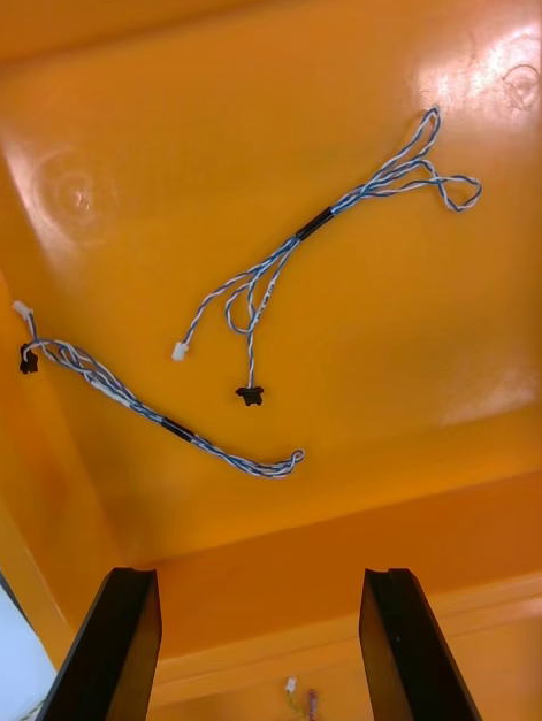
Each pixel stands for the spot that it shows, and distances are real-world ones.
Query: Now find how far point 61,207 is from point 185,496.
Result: approximately 0.167 m
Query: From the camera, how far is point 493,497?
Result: approximately 0.270 m
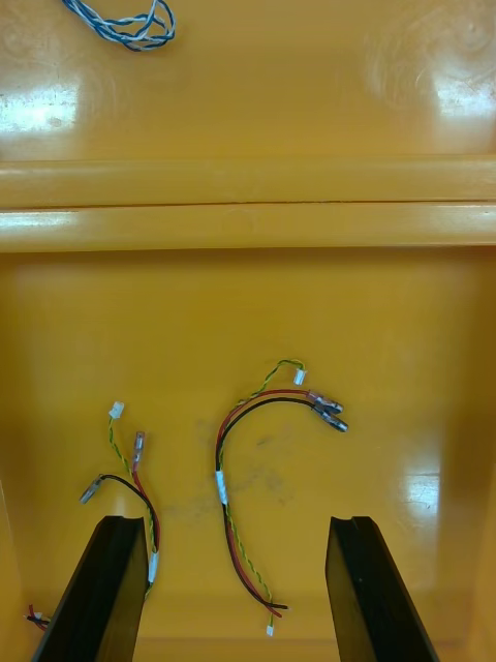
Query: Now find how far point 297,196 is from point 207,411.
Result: approximately 0.136 m
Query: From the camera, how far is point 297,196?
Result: approximately 0.141 m
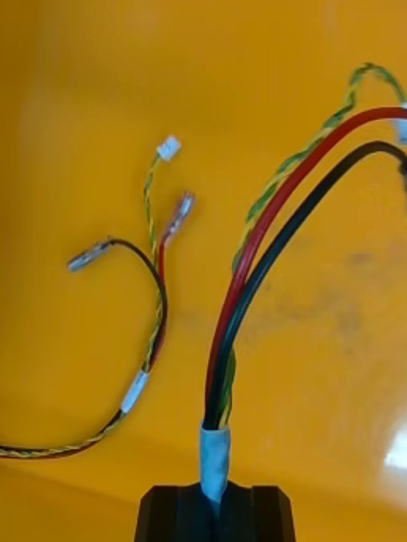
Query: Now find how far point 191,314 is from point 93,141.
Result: approximately 0.082 m
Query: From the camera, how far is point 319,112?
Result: approximately 0.221 m
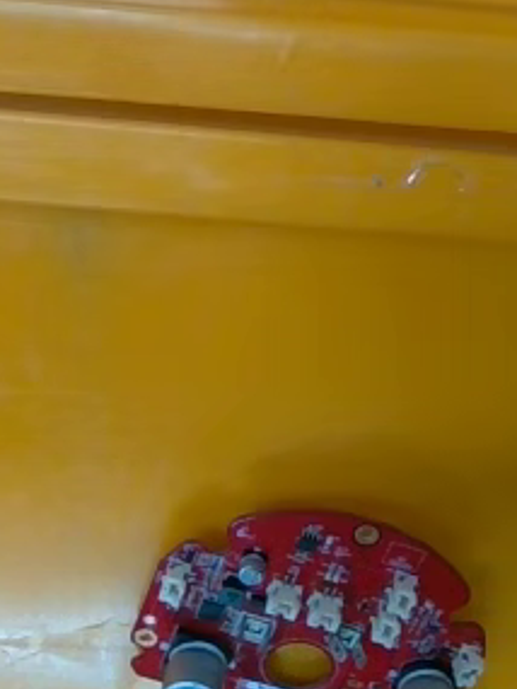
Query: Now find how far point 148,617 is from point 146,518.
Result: approximately 0.027 m
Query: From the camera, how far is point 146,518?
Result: approximately 0.249 m
